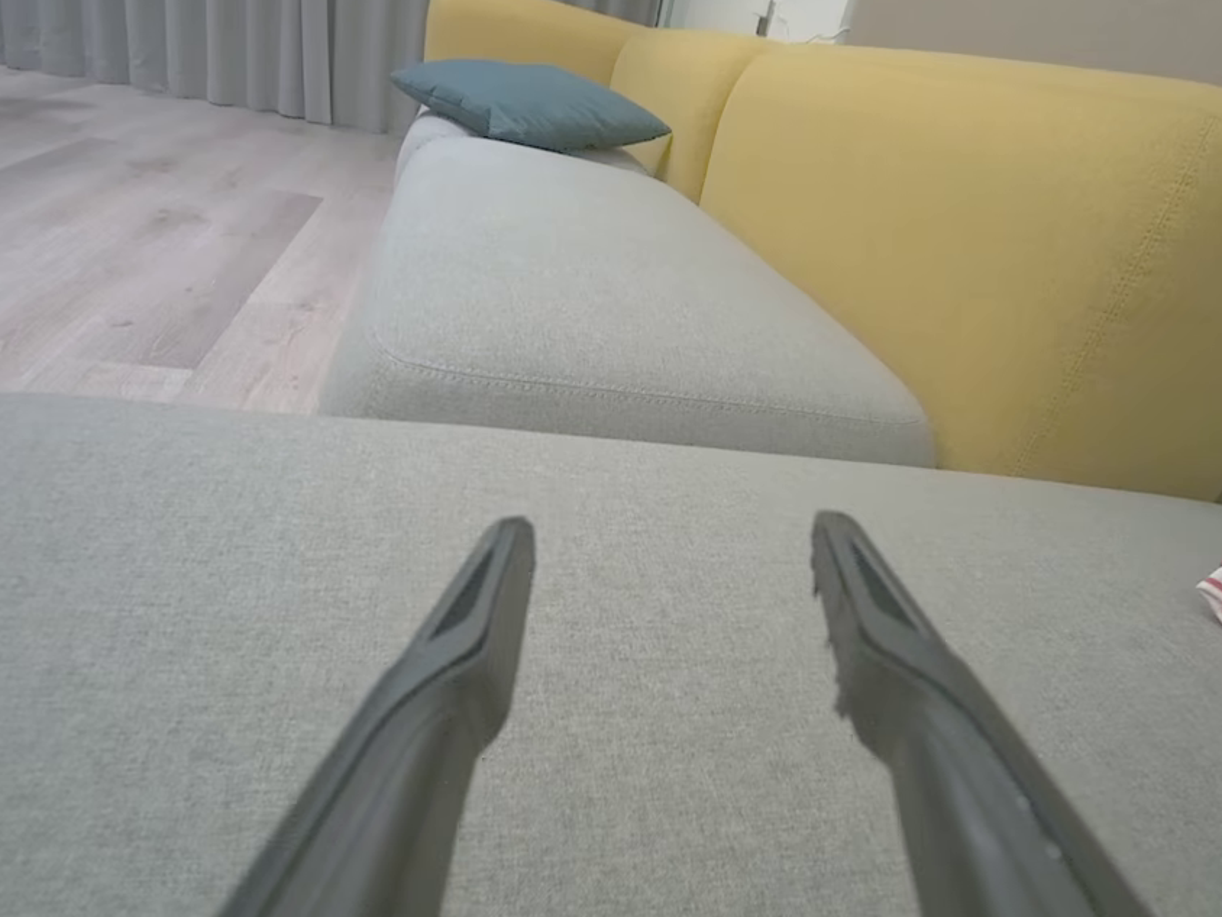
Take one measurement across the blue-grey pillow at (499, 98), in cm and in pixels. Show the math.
Physical span ≈ 65.5 cm
Edge pixels: (392, 79), (669, 129)
Apparent span = √((669 − 392)² + (129 − 79)²) = 281 px
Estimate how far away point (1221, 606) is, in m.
0.367
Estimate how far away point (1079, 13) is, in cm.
102.5
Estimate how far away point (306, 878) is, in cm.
5.4
